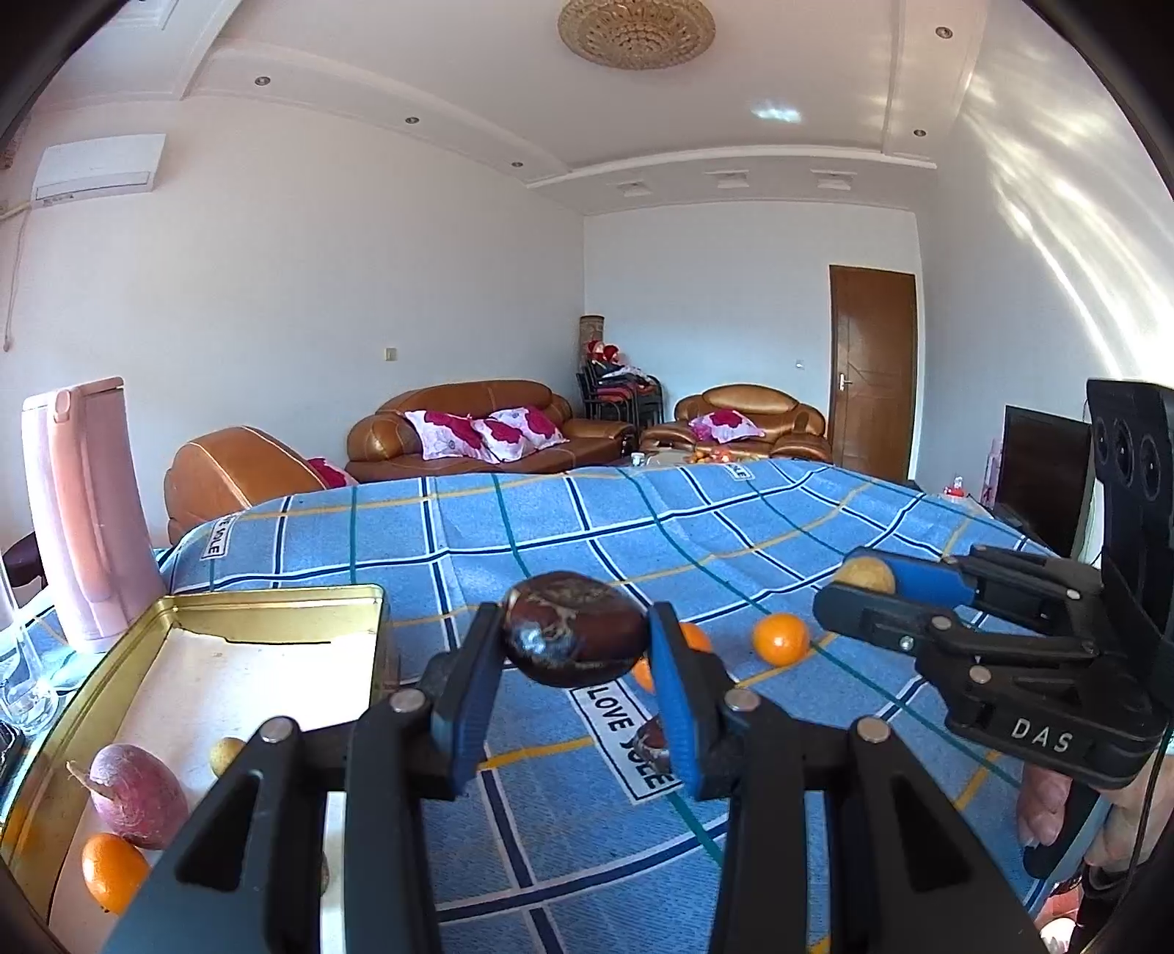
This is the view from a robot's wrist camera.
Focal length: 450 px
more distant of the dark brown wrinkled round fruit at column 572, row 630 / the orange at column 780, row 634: The orange
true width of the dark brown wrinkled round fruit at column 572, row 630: 36 millimeters
